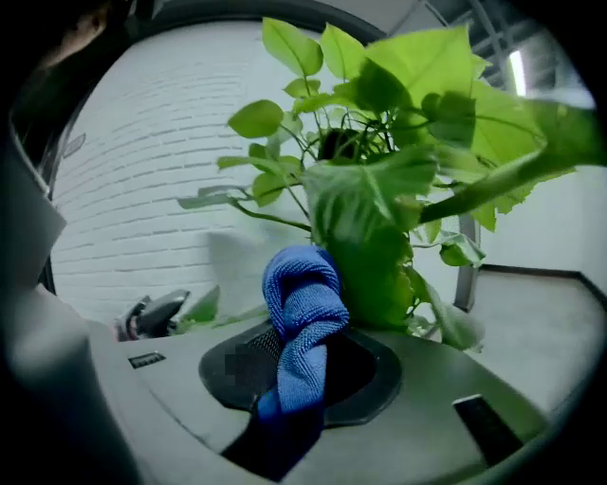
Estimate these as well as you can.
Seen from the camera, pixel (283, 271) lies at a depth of 8.3 centimeters.
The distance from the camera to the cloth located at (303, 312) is 7.4 centimeters.
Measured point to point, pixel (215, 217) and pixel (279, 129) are 38.8 centimeters apart.
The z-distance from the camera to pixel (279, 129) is 29.3 centimeters.
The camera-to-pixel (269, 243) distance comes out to 56.1 centimeters.
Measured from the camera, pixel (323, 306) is 7.4 centimeters away.
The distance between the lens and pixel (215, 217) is 49.4 centimeters.
